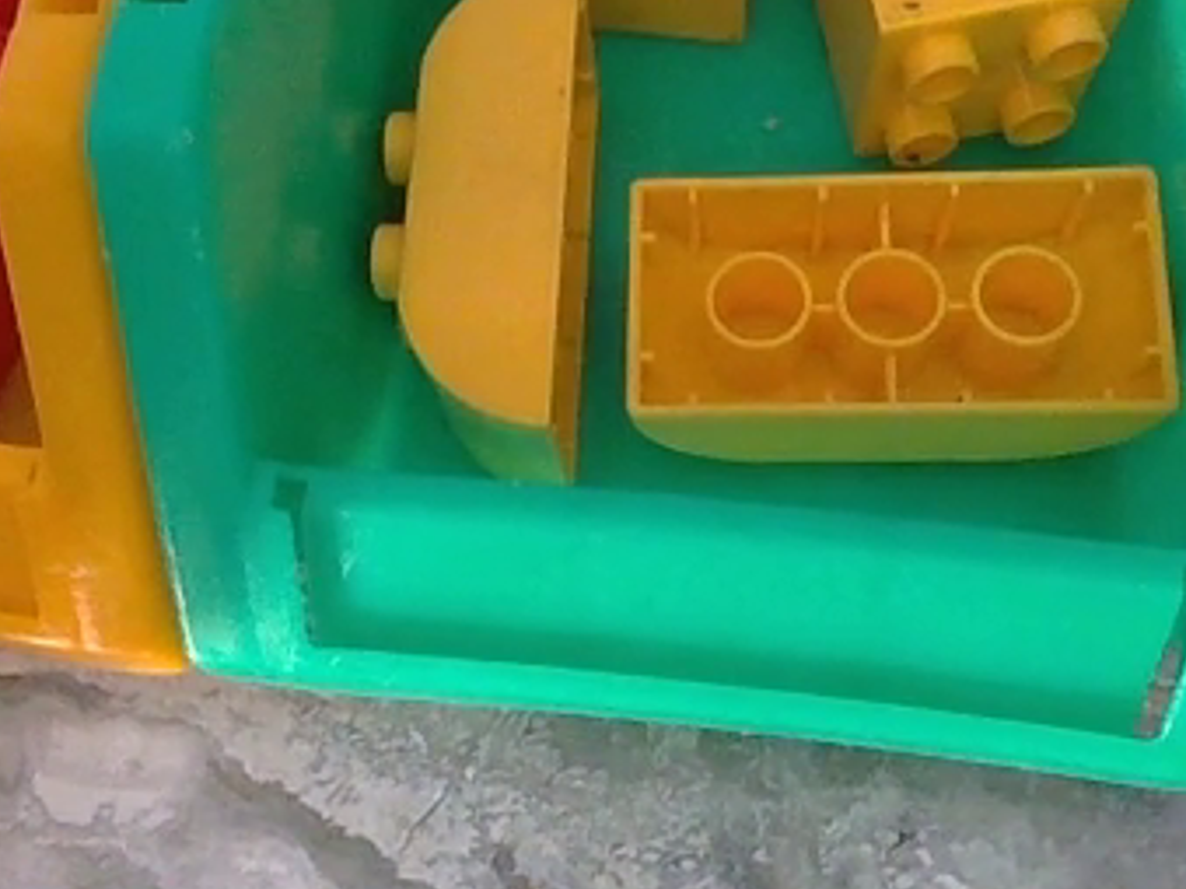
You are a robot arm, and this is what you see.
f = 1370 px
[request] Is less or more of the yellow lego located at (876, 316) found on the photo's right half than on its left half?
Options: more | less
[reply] more
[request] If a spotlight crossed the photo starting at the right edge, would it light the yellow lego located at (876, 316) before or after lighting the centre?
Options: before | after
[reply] before
